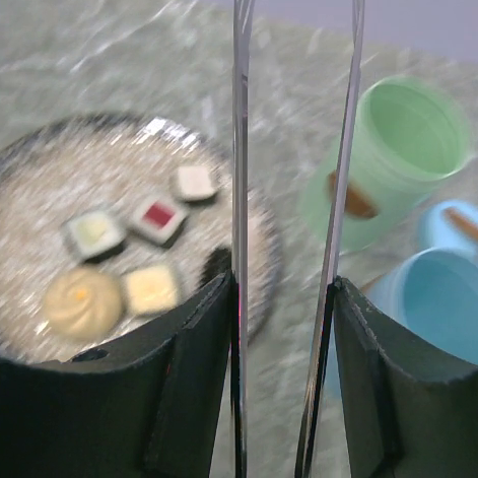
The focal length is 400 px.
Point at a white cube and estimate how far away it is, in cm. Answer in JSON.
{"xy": [195, 182], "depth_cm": 38.6}
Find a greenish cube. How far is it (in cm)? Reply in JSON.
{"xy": [93, 232], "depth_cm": 33.5}
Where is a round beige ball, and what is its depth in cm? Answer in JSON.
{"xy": [81, 300], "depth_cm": 29.8}
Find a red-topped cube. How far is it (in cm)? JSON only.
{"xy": [158, 216], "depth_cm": 35.8}
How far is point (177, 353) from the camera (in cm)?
8.0
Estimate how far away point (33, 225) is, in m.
0.343
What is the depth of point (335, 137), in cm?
51.2
